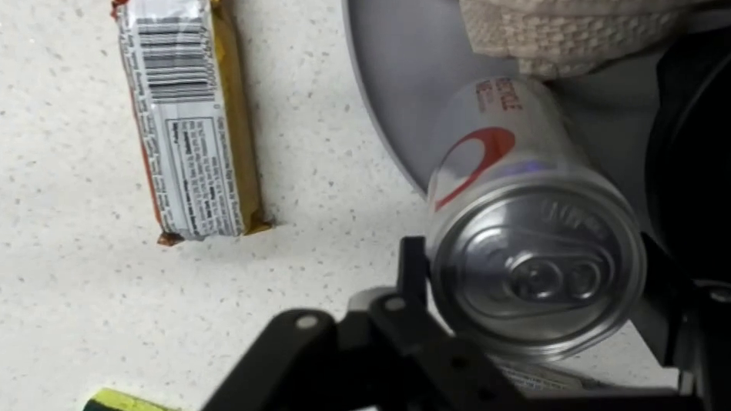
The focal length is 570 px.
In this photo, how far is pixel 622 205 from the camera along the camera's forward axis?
0.139m

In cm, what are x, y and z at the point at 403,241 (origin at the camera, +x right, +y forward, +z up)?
(1.1, 15.7, -1.0)

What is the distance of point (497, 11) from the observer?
0.209 meters

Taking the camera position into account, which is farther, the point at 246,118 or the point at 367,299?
the point at 246,118

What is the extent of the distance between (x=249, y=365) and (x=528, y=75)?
16.9cm

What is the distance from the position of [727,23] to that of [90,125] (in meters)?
0.270

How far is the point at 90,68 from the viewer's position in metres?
0.252

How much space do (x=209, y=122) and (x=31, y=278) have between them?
14.1 cm

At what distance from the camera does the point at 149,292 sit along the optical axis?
0.983 feet

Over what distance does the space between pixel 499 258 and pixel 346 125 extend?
4.93 inches

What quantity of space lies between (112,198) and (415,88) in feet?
0.501

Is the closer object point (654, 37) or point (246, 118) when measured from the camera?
point (654, 37)

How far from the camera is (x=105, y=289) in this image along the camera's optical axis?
30.0cm

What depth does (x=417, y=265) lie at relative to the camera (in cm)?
14.3

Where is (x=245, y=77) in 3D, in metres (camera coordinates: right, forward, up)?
(-0.051, 0.247, 0.055)

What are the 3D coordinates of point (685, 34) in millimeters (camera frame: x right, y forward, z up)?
(129, 217, 69)

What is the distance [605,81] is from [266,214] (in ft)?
0.541

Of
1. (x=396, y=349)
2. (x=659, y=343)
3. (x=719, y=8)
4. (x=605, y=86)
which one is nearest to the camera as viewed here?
(x=396, y=349)

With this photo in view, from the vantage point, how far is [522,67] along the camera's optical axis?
0.226 m

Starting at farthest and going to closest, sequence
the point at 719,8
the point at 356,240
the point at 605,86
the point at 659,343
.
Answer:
the point at 356,240 → the point at 605,86 → the point at 719,8 → the point at 659,343

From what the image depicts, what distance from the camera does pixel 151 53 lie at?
0.733ft

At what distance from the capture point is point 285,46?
0.240 m

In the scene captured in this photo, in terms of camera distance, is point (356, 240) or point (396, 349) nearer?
point (396, 349)
